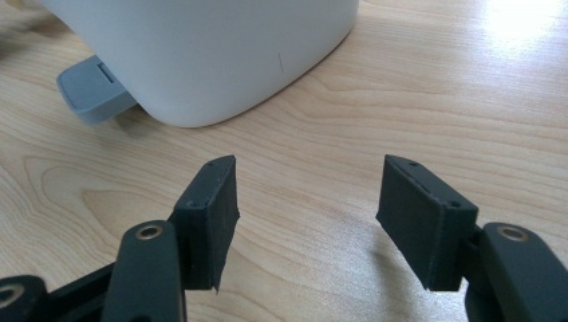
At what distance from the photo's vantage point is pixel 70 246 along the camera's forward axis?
146 mm

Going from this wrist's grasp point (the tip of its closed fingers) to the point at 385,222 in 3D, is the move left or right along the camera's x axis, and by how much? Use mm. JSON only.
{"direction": "right", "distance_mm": 24}

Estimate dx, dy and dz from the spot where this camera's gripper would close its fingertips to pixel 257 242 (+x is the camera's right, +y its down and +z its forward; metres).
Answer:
(-0.020, 0.028, 0.017)

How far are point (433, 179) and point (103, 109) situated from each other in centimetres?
17.1

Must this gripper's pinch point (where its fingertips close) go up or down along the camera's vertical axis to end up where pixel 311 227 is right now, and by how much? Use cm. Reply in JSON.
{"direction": "down", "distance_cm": 2.1}

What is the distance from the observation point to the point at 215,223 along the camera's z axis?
74 millimetres

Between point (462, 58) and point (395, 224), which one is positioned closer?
point (395, 224)

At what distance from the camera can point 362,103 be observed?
6.60 inches

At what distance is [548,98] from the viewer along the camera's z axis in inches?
5.75

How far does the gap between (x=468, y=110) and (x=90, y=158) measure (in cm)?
22.3

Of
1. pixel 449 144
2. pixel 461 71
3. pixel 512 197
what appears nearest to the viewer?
pixel 512 197

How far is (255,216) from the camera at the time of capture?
137mm

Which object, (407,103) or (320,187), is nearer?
(320,187)

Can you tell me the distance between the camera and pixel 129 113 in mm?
204

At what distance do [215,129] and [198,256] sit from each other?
117mm

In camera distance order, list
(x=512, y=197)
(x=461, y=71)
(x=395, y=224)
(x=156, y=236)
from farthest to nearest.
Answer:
1. (x=461, y=71)
2. (x=512, y=197)
3. (x=395, y=224)
4. (x=156, y=236)

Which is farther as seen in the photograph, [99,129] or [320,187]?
[99,129]

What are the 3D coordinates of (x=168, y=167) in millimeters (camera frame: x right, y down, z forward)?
(-66, 3, 166)

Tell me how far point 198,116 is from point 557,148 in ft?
0.58

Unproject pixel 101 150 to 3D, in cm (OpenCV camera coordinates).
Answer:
(-11.7, -0.7, 18.6)

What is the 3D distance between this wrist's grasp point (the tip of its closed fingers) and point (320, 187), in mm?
30

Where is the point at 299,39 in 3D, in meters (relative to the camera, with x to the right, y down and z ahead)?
(0.010, -0.071, 0.168)

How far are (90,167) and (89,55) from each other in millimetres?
152

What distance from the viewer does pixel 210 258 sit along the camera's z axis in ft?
0.23

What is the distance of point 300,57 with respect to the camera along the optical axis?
176mm

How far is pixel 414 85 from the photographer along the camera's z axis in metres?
0.17

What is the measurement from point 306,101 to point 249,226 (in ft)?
0.28
